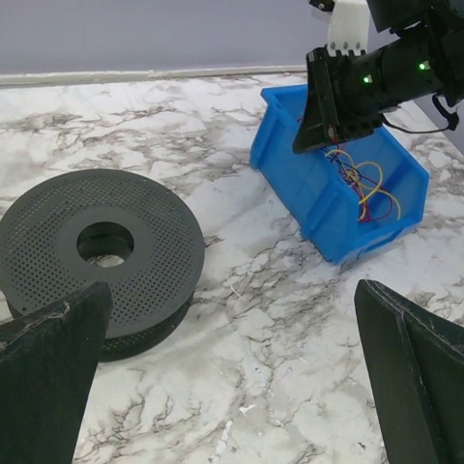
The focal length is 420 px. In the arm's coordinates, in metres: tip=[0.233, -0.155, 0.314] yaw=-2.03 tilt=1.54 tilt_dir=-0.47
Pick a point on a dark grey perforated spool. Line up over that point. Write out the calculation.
Dark grey perforated spool: at (99, 212)
Going straight down, the gripper lands at: (154, 456)
Offset right in the image ≈ -0.092 m
Offset up in the image ≈ 0.213 m
Image right, in the arm's axes = (cos(yaw), sin(yaw)) = (cos(-2.03), sin(-2.03)) = (-0.443, -0.896)
Image up, in the arm's axes = (-sin(yaw), cos(yaw)) = (0.896, -0.443)
Move = offset right * image right + offset up * image up = -0.092 * (-0.443, -0.896) + 0.213 * (0.896, -0.443) = (0.232, -0.012) m
New position = tip + move = (0.233, -0.155) + (0.232, -0.012) = (0.465, -0.167) m
Distance to move = sqrt(0.232^2 + (-0.012)^2) = 0.232 m
Lined up before moving (within 0.02 m)? 0.232 >= 0.02, so no
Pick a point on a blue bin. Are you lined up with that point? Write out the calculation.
Blue bin: at (321, 200)
Going straight down, the gripper lands at: (154, 456)
Offset right in the image ≈ 0.159 m
Offset up in the image ≈ 0.278 m
Image right, in the arm's axes = (cos(yaw), sin(yaw)) = (cos(-2.03), sin(-2.03)) = (-0.443, -0.896)
Image up, in the arm's axes = (-sin(yaw), cos(yaw)) = (0.896, -0.443)
Move = offset right * image right + offset up * image up = 0.159 * (-0.443, -0.896) + 0.278 * (0.896, -0.443) = (0.179, -0.266) m
New position = tip + move = (0.233, -0.155) + (0.179, -0.266) = (0.412, -0.421) m
Distance to move = sqrt(0.179^2 + (-0.266)^2) = 0.321 m
Lined up (within 0.02 m)? 0.321 >= 0.02, so no
